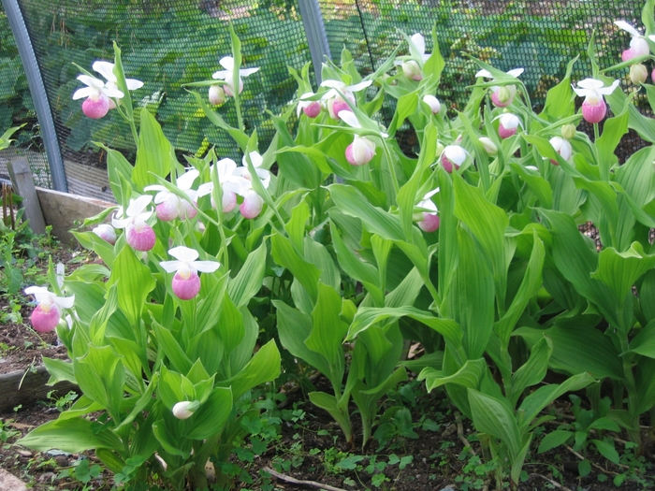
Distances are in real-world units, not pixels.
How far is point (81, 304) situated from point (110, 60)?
252 centimetres

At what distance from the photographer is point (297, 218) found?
166cm

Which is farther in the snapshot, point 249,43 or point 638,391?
point 249,43

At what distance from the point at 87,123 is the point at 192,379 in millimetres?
3065

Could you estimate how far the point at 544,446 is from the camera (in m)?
1.59

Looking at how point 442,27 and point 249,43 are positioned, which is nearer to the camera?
point 442,27

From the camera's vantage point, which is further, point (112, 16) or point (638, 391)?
point (112, 16)

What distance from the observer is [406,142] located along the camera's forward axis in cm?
268

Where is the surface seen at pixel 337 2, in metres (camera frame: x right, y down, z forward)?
(0.04, -0.95, 2.63)

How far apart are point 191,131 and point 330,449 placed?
2030mm

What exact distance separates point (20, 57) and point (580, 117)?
3763mm

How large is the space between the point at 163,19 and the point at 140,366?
2.32 m

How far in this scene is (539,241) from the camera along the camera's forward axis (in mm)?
1346

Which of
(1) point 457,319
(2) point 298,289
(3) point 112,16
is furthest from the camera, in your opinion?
(3) point 112,16

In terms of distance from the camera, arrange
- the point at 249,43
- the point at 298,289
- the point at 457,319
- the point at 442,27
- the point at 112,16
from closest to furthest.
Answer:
the point at 457,319 < the point at 298,289 < the point at 442,27 < the point at 249,43 < the point at 112,16

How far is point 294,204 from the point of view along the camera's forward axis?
2047 mm

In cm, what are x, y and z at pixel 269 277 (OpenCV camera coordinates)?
(-17, 9, 200)

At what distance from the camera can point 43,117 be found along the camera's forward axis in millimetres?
4098

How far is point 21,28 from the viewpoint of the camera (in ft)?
12.8

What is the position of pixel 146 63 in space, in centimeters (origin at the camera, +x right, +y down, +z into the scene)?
(-94, -94, 348)

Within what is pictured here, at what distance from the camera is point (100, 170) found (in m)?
4.14

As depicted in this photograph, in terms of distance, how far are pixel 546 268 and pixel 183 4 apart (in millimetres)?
2326

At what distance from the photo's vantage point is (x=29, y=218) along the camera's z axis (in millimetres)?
3887
